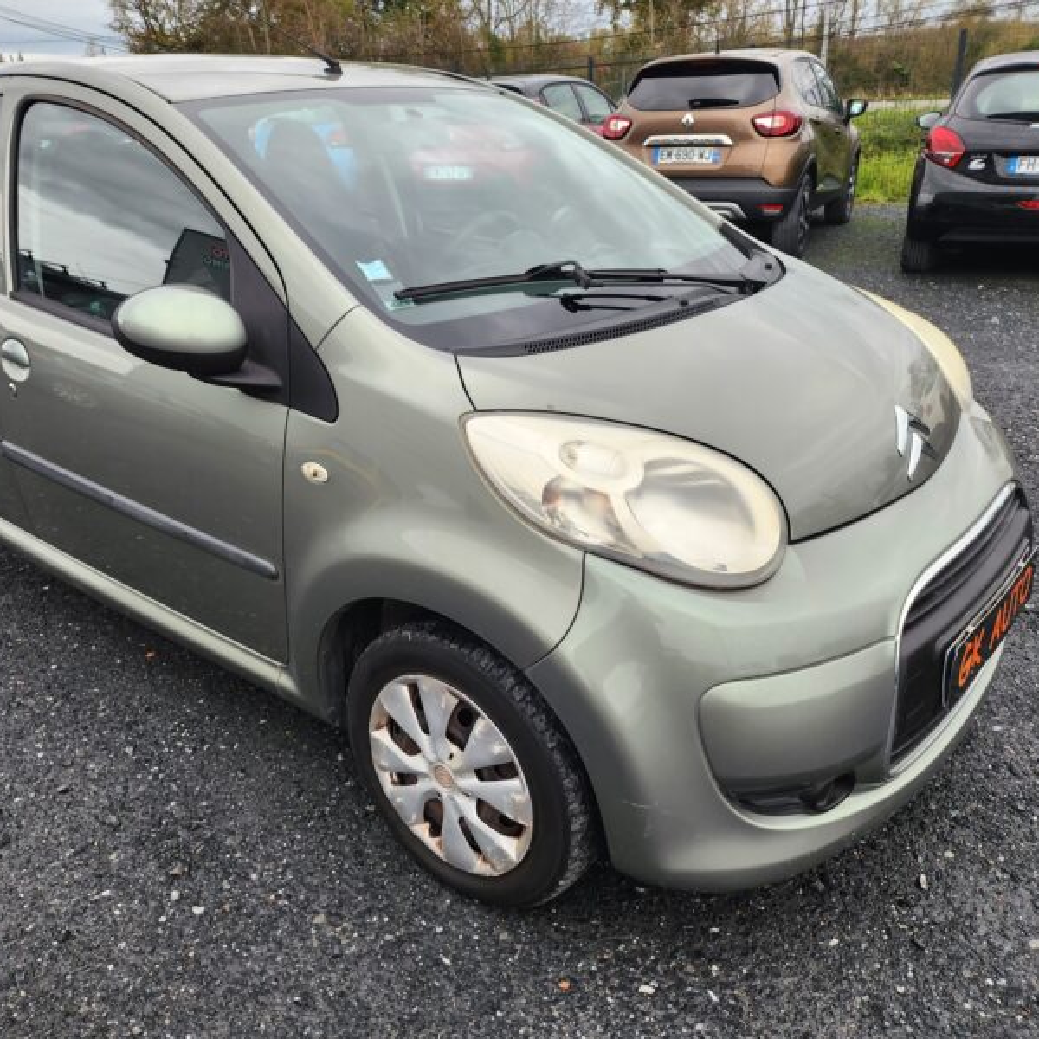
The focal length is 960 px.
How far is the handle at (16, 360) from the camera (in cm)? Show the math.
Endpoints: (9, 337), (20, 382)
Real span ≈ 10.8 cm
Span in the image = √((20 - 9)² + (382 - 337)²) = 46 px
Depth = focal length × real span / span in the image = 960 × 10.8 / 46 = 225.4 cm
